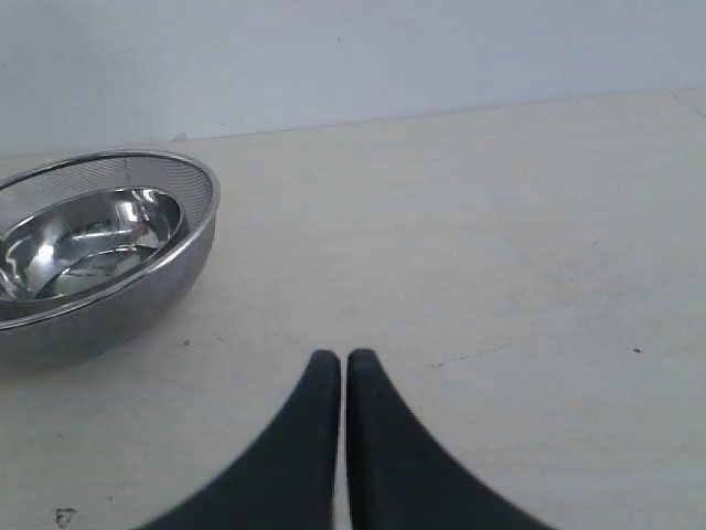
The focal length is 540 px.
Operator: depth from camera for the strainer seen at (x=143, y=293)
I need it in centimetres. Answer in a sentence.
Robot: The estimated depth of the strainer seen at (x=143, y=293) from the camera is 34.8 cm.
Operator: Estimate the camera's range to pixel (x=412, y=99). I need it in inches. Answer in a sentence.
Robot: The estimated depth of pixel (x=412, y=99) from the camera is 26.1 in.
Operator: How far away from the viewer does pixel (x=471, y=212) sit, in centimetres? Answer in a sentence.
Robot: Looking through the camera, pixel (x=471, y=212) is about 48.9 cm away.
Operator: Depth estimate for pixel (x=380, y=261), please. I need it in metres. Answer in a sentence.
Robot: From the lens, pixel (x=380, y=261) is about 0.445 m away.
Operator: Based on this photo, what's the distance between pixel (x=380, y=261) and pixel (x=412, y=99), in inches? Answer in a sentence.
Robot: Measured point to point, pixel (x=380, y=261) and pixel (x=412, y=99) are 11.5 in apart.
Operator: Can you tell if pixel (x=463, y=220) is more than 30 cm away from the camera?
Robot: yes
